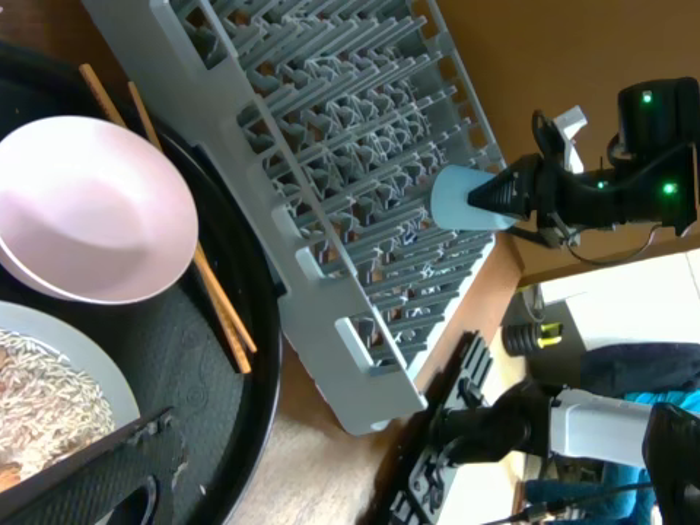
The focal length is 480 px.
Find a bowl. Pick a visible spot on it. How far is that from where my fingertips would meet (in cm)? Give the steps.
Where the fingertips would meet: at (413, 431), depth ≈ 9.5 cm
Bowl: at (88, 199), depth ≈ 32.5 cm
Ahead = object depth - fingertip depth = 32.5 - 9.5 = 23.0 cm
Right of the fingertips ≈ -22.7 cm
Down from the fingertips ≈ -7.8 cm
Total distance = √(ahead² + right² + down²) = √(23.0² + (-22.7)² + (-7.8)²) = 33.2 cm
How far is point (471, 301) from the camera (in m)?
0.775
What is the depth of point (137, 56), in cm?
37.1
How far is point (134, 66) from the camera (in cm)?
37.7
